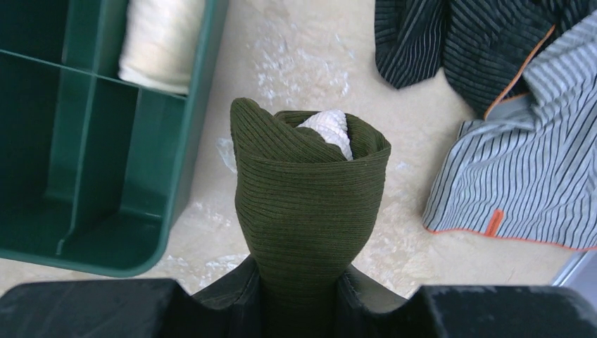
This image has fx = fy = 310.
[request] Is it more than 7 in from the camera to the underwear at pixel (310, 191)?
[reply] No
[request] Find the real distance, not the image one, between the black striped garment at pixel (458, 42) and the cream roll at pixel (158, 42).
[reply] Approximately 9.0 in
[request] Depth reading at the pale ribbed waistband at pixel (327, 128)?
[reply] Approximately 4.2 in
[request] Which one is less deep in the scene, the black striped garment at pixel (458, 42) or the cream roll at pixel (158, 42)?
[reply] The cream roll
[request] What's the 3D distance the pale ribbed waistband at pixel (327, 128) to the point at (293, 130)?
[reply] Approximately 0.6 in
[request] depth of the point at (186, 27)
[reply] Approximately 7.7 in
